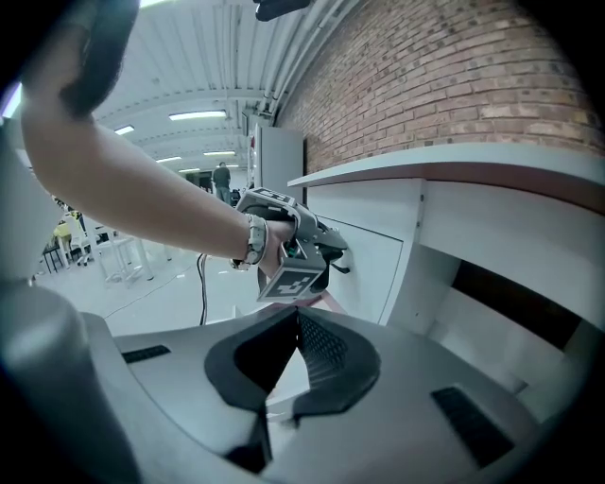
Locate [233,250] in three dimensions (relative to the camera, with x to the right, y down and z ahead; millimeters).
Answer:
(-64, 14, 131)

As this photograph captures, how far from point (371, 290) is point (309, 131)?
184.5 cm

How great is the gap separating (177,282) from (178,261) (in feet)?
1.81

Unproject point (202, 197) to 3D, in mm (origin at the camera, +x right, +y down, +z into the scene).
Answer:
(-88, -36, 113)

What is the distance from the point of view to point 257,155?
55.85 inches

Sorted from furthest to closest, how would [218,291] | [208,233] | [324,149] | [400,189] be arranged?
[324,149], [218,291], [400,189], [208,233]

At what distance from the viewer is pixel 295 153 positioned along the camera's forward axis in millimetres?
1543

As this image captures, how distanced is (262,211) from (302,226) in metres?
0.06

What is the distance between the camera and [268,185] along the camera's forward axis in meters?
1.54

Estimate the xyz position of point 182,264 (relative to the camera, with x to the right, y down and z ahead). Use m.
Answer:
(-1.399, 0.326, 1.416)

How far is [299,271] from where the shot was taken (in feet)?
0.41

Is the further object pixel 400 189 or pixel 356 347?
pixel 400 189

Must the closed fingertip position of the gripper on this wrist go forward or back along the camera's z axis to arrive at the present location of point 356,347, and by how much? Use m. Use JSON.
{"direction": "back", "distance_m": 0.051}

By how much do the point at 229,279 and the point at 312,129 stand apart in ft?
6.01

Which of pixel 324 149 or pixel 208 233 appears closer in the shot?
pixel 208 233

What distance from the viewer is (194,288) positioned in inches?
40.36

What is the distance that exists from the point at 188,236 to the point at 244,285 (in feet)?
3.82

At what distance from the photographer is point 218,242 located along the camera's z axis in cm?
12.0

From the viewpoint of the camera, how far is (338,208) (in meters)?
0.28

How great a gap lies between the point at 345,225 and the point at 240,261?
20.3cm

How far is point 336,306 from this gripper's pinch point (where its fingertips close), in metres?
0.27

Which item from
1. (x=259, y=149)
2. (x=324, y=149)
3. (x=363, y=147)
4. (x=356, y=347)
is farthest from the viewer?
(x=259, y=149)

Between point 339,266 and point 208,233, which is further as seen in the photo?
point 339,266

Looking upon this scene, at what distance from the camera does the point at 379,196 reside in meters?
0.19

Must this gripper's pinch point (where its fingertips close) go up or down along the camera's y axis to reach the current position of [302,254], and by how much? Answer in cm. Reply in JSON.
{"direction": "up", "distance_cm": 3.5}

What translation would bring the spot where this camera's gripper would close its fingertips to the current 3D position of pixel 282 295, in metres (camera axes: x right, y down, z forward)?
(-0.011, 0.009, 0.037)

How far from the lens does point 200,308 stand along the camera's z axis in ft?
2.71
